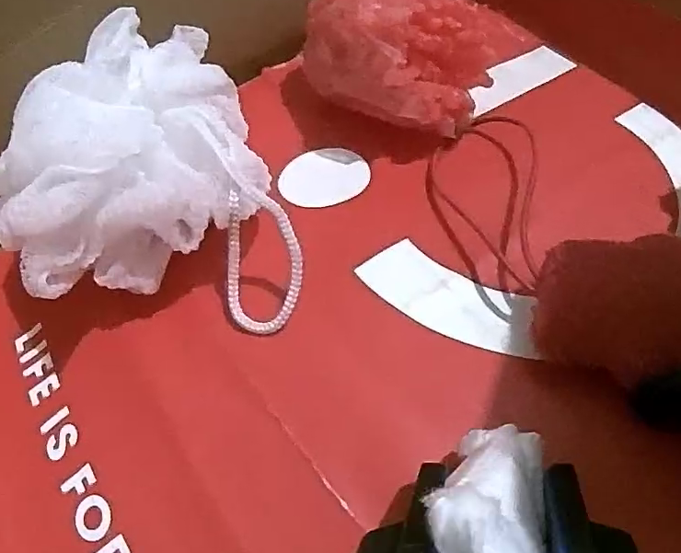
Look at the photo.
Along the optical axis, the spot at x=305, y=189 is offset behind the spot at x=75, y=501 by five centimetres.
Along the optical axis, the spot at x=96, y=89 is offset behind the spot at x=334, y=535 by two centimetres.
Along the optical axis, the spot at x=296, y=40 is offset behind the spot at x=539, y=520 by fourteen centimetres.
In camera coordinates, the spot at x=162, y=120 has a depth of fifteen centimetres.
In the real scene, the spot at x=162, y=120 and the spot at x=334, y=535 are separated by twelve centimetres, point to point.
The actual distance between the spot at x=305, y=189 and the spot at x=539, y=520 is close to thirteen centimetres.
